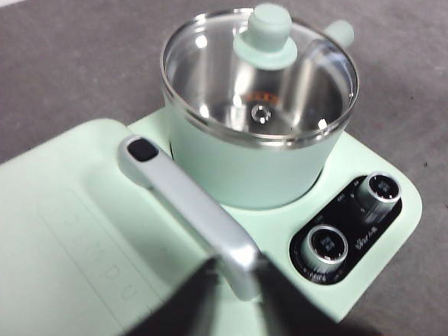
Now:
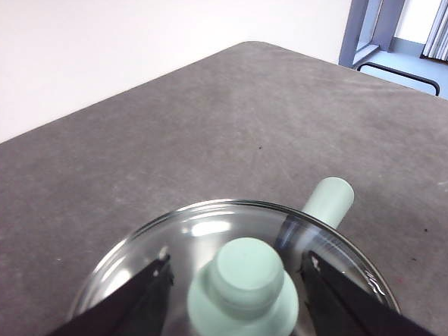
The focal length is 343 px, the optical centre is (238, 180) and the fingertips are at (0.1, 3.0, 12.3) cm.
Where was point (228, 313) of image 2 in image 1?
[256, 48]
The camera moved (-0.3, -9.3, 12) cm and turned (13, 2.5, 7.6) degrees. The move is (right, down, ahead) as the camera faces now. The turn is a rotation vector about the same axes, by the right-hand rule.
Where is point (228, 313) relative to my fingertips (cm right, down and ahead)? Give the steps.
Same point in image 1: (256, 48)
Lens distortion: small
Without the rotation = (256, 48) rotated by (-13, -2.5, -7.6) degrees = (229, 131)
Parallax in y = 131 - 313 = -182 px
Pixels from centre = 131 - 180 = -49 px
Depth = (focal length * move down - pixels from centre * move ahead) / parallax = (343 * (-9.3) - (-49) * 12) / (-182) = (-3189.9 - (-588)) / (-182) = -2601.9 / (-182) = 14.3 cm
Right of the camera = (x - centre x) * depth / focal length = (228 - 238) * 14.3 / 343 = -0.4 cm
Down from the camera = (y - centre y) * depth / focal length = (313 - 180) * 14.3 / 343 = 5.5 cm
From the fingertips = (right, down, depth) - fingertips = (-0.4, 5.5, 14.3) - (0.1, 3.0, 12.3) = (-0.5, 2.5, 2.0) cm
Would the fingertips close on that exact spot? no
